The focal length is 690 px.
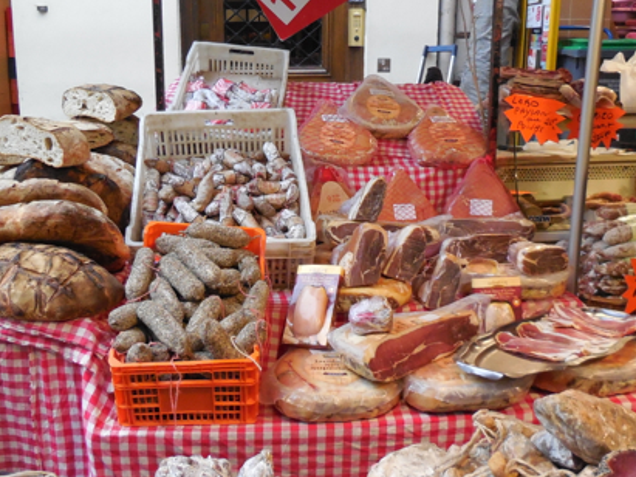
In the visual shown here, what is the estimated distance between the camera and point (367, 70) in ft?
23.3

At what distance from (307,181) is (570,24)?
14.1 feet

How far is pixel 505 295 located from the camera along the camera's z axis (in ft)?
7.60

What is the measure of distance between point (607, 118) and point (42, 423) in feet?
7.58

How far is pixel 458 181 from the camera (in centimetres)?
327

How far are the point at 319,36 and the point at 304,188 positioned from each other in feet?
14.8

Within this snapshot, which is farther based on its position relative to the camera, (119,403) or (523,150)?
(523,150)

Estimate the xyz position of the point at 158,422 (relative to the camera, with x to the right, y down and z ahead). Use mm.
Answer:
(-442, 508, 1926)

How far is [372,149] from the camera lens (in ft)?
11.0

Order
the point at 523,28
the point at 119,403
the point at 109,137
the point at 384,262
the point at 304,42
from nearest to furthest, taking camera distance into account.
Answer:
the point at 119,403 < the point at 384,262 < the point at 109,137 < the point at 523,28 < the point at 304,42

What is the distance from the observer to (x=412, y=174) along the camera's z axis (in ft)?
10.8

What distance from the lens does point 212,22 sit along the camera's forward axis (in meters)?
6.73

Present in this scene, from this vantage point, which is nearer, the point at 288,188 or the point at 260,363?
the point at 260,363

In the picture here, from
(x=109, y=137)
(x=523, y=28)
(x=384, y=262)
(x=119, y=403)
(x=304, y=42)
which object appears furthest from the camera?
(x=304, y=42)

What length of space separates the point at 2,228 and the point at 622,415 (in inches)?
74.3

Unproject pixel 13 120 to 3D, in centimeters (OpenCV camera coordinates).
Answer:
(-121, -47, 274)

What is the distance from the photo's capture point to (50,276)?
2.16m

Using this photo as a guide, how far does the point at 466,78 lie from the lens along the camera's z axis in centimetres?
664

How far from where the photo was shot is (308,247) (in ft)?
8.47

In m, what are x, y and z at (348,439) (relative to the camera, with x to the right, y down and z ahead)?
(0.09, 0.56, 1.93)

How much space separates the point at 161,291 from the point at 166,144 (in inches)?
49.9

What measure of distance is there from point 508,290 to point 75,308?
140cm

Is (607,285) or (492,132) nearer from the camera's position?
(607,285)
